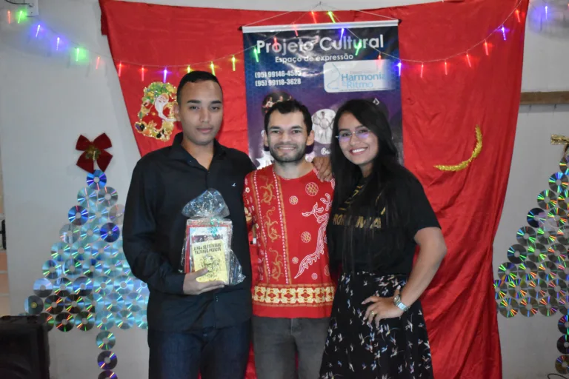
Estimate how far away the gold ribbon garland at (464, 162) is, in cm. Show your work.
Edge pixels: (438, 169), (480, 128)
Real size ≈ 36.1 cm
Size in the image = √((480 − 438)² + (169 − 128)²) = 59 px
Focal length ≈ 500 px
Distance from the camera = focal length × real size / size in the image = 500 × 36.1 / 59 = 305.9 cm
